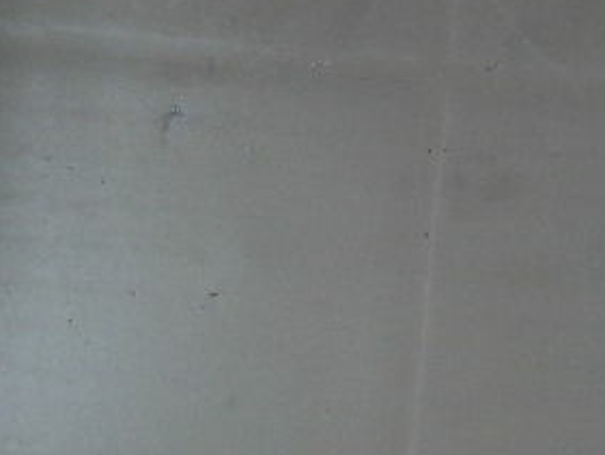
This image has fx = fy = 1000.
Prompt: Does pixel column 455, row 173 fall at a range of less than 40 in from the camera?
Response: yes

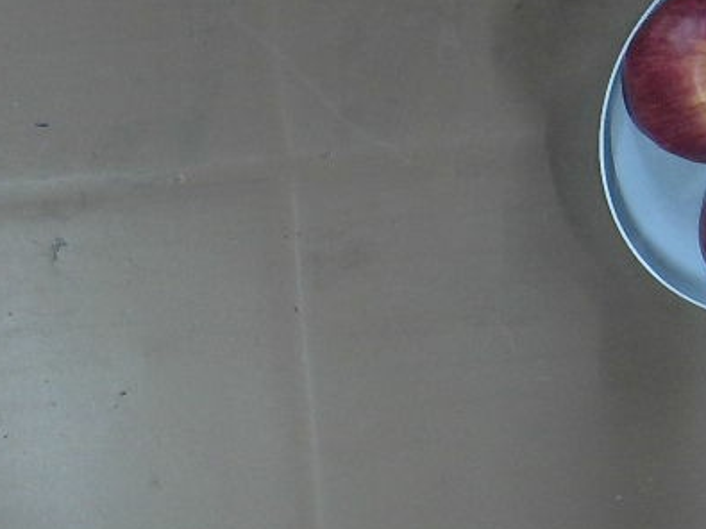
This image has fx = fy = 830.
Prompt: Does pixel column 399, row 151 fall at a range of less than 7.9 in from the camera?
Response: no

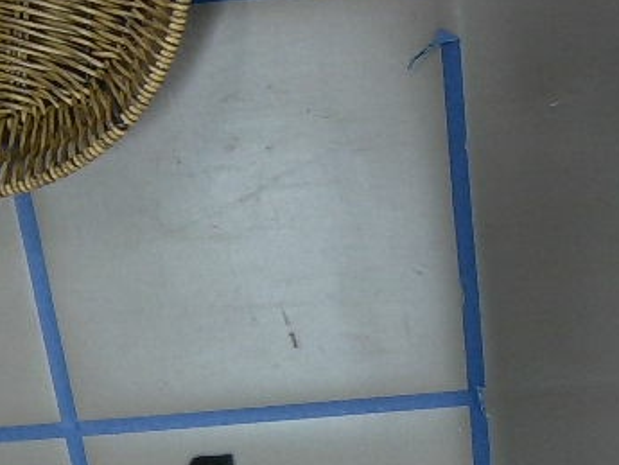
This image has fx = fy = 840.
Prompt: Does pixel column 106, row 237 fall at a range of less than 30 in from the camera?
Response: yes

